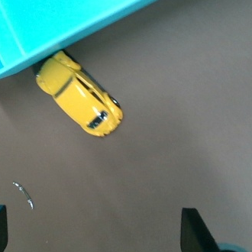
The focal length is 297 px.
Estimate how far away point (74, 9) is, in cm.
32.6
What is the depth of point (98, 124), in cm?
32.2
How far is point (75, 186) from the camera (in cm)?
37.0
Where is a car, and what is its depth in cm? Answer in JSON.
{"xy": [81, 93], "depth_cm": 31.4}
